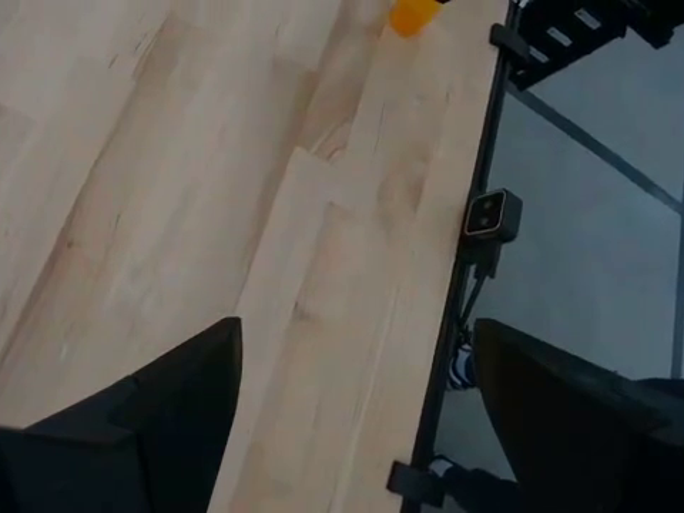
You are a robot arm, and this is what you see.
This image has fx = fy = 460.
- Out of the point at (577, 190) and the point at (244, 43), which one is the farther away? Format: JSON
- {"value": "point at (577, 190)"}
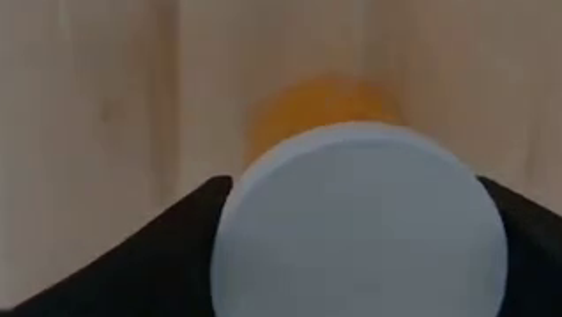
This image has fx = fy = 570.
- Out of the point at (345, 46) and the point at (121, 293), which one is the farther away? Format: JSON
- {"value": "point at (345, 46)"}
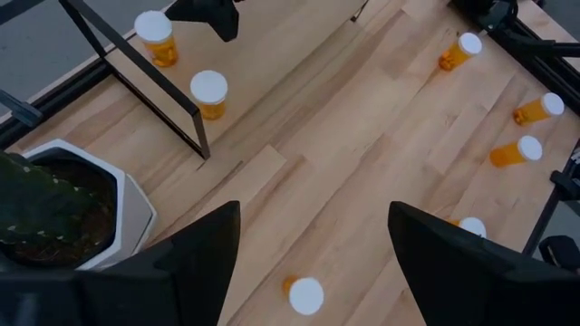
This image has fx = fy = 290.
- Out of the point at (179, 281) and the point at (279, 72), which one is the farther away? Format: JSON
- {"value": "point at (279, 72)"}
